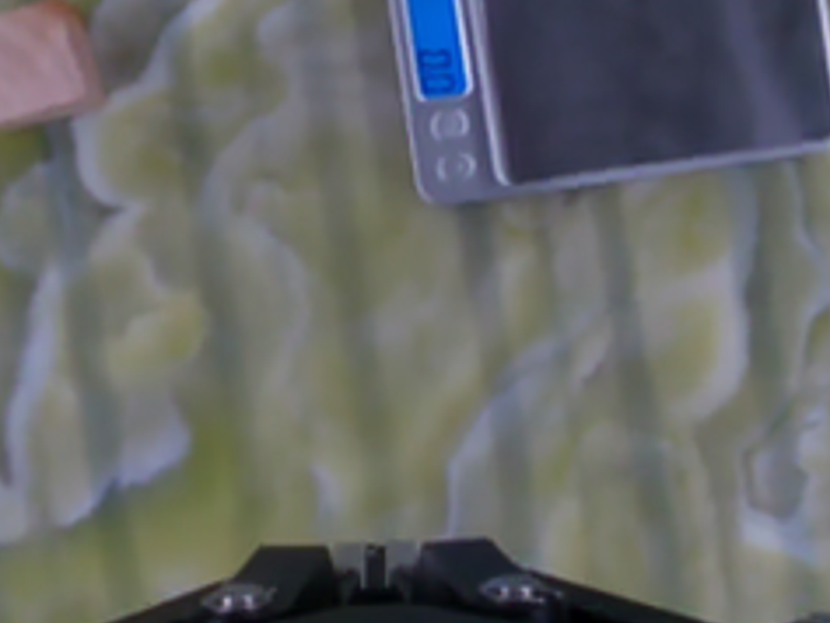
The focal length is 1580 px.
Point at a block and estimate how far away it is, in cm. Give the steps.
Position in the image: (29, 50)
Opposite edges: (16, 12), (44, 120)
Span in the image = √((44 − 16)² + (120 − 12)²) = 112 px
True span ≈ 3.2 cm
Distance from the camera = focal length × true span / span in the image = 1580 × 3.2 / 112 = 45.1 cm
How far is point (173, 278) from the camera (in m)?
0.474
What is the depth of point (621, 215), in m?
0.477
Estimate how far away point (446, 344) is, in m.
0.475
